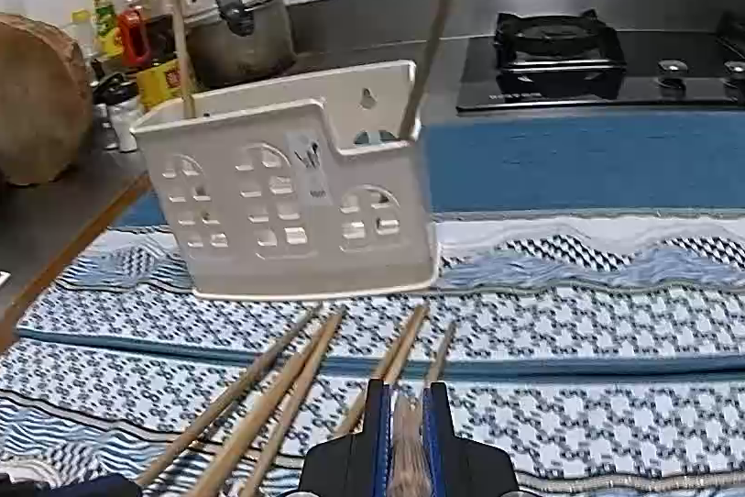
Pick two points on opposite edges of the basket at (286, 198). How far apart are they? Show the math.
Physical size ≈ 15.6 cm
Edge pixels: (271, 80), (299, 297)
Apparent size = √((299 - 271)² + (297 - 80)²) = 219 px
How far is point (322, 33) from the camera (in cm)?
115.0
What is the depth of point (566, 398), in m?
0.293
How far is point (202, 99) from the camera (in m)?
0.390
